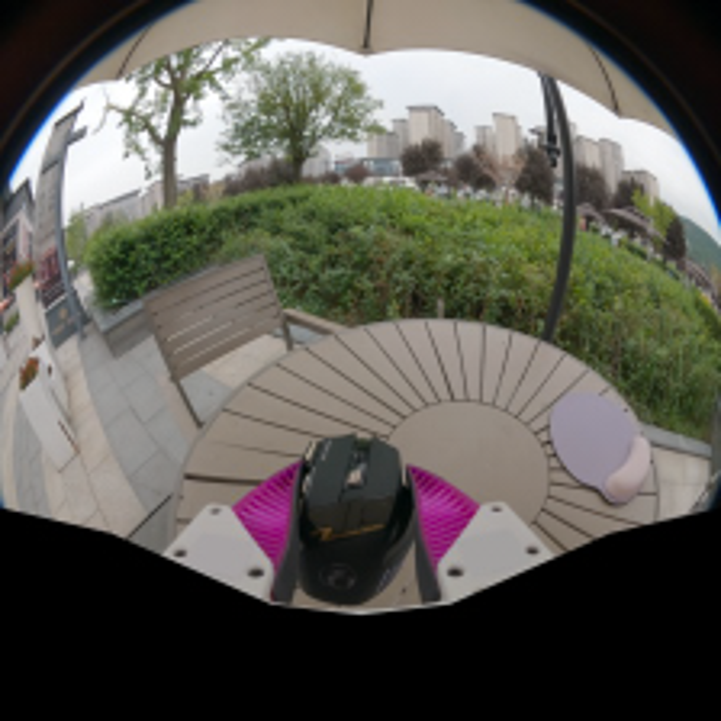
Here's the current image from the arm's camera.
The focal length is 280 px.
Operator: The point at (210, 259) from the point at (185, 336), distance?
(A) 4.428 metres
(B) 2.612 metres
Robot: B
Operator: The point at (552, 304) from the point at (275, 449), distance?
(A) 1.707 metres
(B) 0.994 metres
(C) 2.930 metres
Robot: B
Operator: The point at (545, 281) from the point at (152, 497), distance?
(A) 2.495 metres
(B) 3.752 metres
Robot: A
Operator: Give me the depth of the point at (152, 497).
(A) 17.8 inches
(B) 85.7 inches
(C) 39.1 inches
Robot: C
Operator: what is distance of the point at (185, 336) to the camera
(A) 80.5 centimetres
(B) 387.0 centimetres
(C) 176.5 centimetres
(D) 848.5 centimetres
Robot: A
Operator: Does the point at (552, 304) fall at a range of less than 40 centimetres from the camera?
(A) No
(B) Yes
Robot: A
